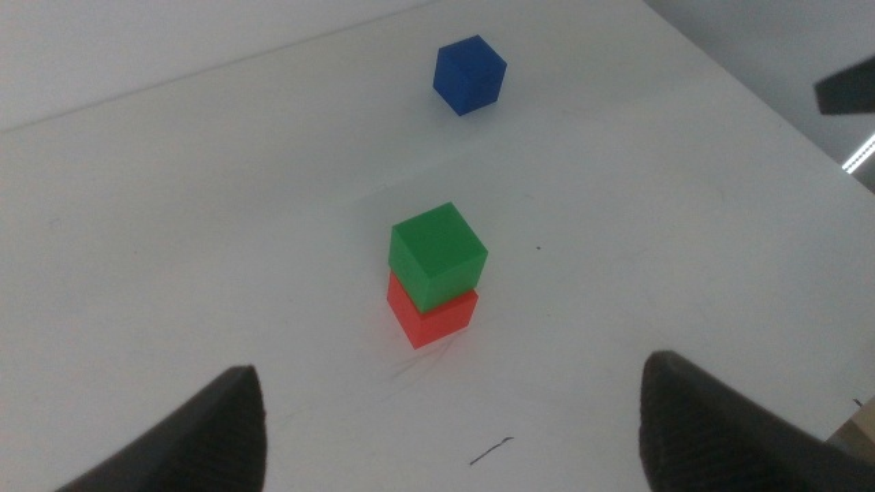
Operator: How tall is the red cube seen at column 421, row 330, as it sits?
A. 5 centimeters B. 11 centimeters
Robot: A
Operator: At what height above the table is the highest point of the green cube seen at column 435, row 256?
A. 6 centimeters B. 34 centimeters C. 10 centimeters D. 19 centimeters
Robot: C
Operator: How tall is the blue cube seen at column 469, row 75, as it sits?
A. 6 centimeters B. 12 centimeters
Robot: A
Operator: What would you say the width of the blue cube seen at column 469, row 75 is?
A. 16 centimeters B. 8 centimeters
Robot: B
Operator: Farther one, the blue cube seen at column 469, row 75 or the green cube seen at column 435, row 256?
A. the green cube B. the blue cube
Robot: B
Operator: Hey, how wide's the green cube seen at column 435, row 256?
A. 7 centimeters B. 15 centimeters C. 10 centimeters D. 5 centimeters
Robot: A
